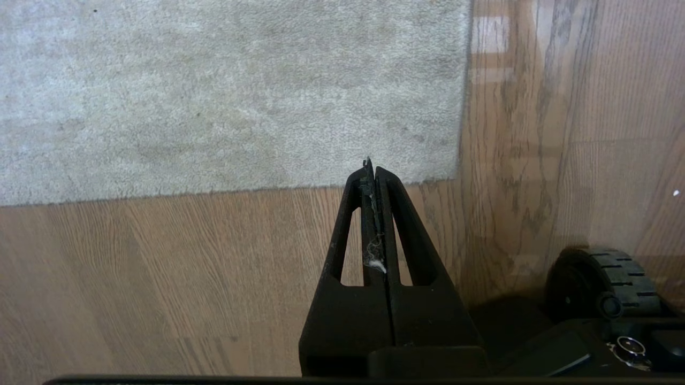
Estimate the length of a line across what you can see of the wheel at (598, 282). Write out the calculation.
Physical span ≈ 13.5 cm
Endpoints: (546, 286), (650, 279)
Apparent span = √((650 − 546)² + (286 − 279)²) = 104 px
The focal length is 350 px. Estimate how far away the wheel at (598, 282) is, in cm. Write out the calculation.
Depth = focal length × physical span / apparent span = 350 × 13.5 / 104 = 45.4 cm
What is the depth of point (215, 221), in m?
0.52
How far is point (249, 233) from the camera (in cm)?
52.8
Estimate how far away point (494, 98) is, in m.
0.43
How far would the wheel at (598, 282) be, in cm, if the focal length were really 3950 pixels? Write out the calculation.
Depth = focal length × physical span / apparent span = 3950 × 13.5 / 104 = 512.7 cm
